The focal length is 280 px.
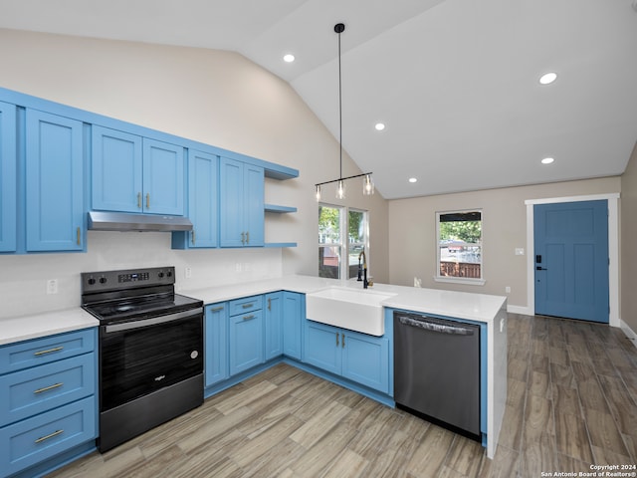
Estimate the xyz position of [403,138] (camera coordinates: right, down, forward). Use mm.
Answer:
(1362, -1601, 4523)

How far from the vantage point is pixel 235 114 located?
340 centimetres

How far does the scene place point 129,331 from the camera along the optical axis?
6.40ft

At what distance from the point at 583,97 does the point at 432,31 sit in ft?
6.44

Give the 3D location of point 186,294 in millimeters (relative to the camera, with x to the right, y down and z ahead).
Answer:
(-1276, 534, 2734)

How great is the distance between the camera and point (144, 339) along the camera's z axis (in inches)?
79.7

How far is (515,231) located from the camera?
5176 mm

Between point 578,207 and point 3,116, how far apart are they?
22.6 ft

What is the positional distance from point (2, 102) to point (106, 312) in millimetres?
1438

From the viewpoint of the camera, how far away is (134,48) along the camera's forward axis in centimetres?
257

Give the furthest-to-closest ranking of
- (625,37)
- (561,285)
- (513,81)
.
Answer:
(561,285) → (513,81) → (625,37)

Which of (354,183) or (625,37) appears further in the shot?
(354,183)

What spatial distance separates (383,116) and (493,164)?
2055mm

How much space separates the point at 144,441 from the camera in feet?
6.47

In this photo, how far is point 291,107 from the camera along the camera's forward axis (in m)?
4.15

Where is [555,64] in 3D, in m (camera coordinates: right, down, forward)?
(2.49, -1.83, 2.96)

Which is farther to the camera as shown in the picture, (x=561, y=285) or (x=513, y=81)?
(x=561, y=285)

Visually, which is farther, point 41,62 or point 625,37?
point 625,37

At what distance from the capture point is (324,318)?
2.64m

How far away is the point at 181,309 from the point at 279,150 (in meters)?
2.53

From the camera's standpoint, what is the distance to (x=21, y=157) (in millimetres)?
1783

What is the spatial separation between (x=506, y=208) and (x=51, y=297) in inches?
252

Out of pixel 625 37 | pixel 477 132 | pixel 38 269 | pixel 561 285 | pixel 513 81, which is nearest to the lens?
pixel 38 269
